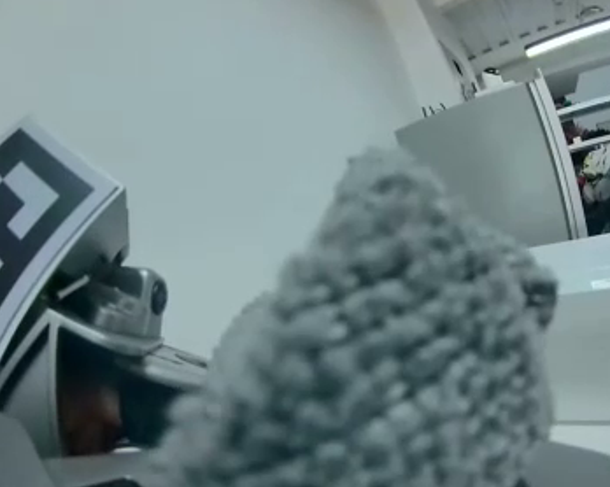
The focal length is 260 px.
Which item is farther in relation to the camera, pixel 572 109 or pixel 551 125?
pixel 572 109

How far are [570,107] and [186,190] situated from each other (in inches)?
132.00

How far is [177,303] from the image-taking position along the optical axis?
50.4 cm

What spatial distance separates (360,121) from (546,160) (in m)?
0.676

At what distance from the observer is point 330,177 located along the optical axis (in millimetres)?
831

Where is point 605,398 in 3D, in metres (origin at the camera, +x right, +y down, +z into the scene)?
(0.442, 0.232, 0.191)

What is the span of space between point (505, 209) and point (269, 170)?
29.40 inches

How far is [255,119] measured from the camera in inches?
28.05

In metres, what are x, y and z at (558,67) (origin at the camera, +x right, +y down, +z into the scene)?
(2.821, -2.298, 1.969)

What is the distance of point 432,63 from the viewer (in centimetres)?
125.1

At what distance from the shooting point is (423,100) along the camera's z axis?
1328 millimetres

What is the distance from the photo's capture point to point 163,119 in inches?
22.11

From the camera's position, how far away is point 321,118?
2.831 ft

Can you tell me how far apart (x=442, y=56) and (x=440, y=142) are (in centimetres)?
84.5

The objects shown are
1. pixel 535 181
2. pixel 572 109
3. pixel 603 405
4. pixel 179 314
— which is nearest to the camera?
pixel 603 405

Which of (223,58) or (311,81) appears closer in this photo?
(223,58)

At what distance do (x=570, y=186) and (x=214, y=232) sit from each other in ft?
3.248

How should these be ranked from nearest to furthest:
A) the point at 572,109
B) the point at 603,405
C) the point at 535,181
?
the point at 603,405, the point at 535,181, the point at 572,109

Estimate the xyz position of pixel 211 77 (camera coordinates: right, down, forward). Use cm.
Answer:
(-26.0, -42.9, 65.6)

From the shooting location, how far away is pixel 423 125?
33.32 inches

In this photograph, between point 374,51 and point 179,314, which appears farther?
point 374,51

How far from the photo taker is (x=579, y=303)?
0.228 metres

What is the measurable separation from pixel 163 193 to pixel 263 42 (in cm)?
62.3
